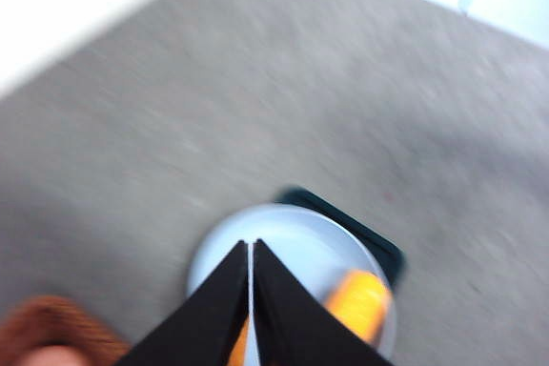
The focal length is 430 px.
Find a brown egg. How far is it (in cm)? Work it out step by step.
Location: (51, 358)
Endpoints: (19, 359), (88, 359)
Span in pixels = 88 - 19 = 69 px
Physical span ≈ 6.2 cm
Depth = focal length * physical span / span in pixels = 430 * 6.2 / 69 = 38.6 cm
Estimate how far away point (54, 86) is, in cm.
68.1
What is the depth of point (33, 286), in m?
0.474
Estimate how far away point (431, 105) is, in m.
0.686
